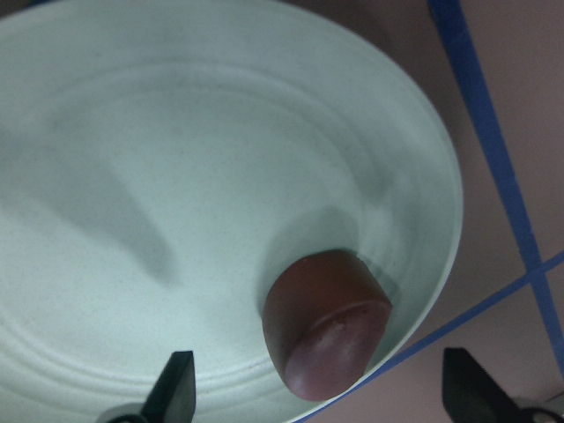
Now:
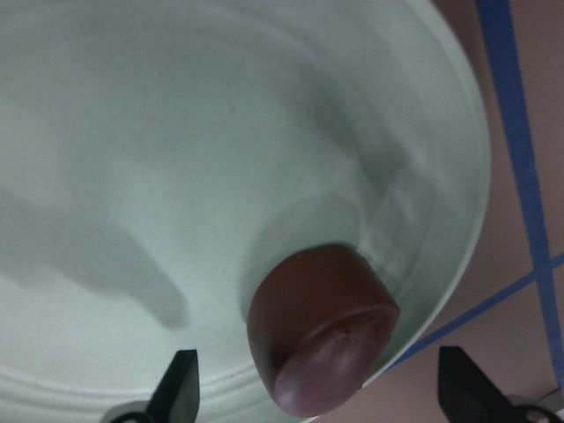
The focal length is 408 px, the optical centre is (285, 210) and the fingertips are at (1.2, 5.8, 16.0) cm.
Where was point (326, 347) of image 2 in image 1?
[327, 336]
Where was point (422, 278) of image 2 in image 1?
[415, 278]
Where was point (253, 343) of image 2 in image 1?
[267, 334]
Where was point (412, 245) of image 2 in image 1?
[405, 250]
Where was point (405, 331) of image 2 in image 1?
[403, 326]
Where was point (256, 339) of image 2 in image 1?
[269, 331]
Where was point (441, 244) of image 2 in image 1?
[428, 249]
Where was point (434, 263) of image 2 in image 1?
[424, 266]
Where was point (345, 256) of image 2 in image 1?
[345, 259]
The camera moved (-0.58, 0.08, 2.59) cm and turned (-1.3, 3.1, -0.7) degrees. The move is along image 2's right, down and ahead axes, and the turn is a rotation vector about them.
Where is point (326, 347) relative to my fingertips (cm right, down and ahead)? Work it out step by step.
Same point in image 1: (327, 336)
Lens distortion: small
Corrected for the turn = (327, 336) rotated by (1.3, -3.1, 0.7) degrees = (303, 326)
Shift in x = 303 - 326 = -23 px
Pixels from centre = 303 - 285 = 18 px
Depth = (focal length × move right - pixels from centre × move ahead) / shift = (408 × (-0.58) - 18 × 2.59) / (-23) = (-236.64 - 46.62) / (-23) = -283.26 / (-23) = 12.3 cm
Right of the camera = (x - centre x) × depth / focal length = (326 - 285) × 12.3 / 408 = 1.2 cm
Down from the camera = (y - centre y) × depth / focal length = (347 - 210) × 12.3 / 408 = 4.1 cm
Offset = (right, down, depth) - fingertips = (1.2, 4.1, 12.3) - (1.2, 5.8, 16.0) = (0.0, -1.7, -3.7) cm
If I closed now, would that point be between the fingertips? no
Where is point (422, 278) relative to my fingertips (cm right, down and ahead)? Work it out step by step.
Same point in image 1: (415, 278)
Lens distortion: small
Corrected for the turn = (415, 278) rotated by (1.3, -3.1, 0.7) degrees = (390, 269)
Shift in x = 390 - 422 = -32 px
Pixels from centre = 390 - 285 = 105 px
Depth = (focal length × move right - pixels from centre × move ahead) / shift = (408 × (-0.58) - 105 × 2.59) / (-32) = (-236.64 - 271.95) / (-32) = -508.59 / (-32) = 15.9 cm
Right of the camera = (x - centre x) × depth / focal length = (422 - 285) × 15.9 / 408 = 5.3 cm
Down from the camera = (y - centre y) × depth / focal length = (278 - 210) × 15.9 / 408 = 2.6 cm
Offset = (right, down, depth) - fingertips = (5.3, 2.6, 15.9) - (1.2, 5.8, 16.0) = (4.1, -3.2, -0.1) cm
If I closed now, would that point be between the fingertips? no
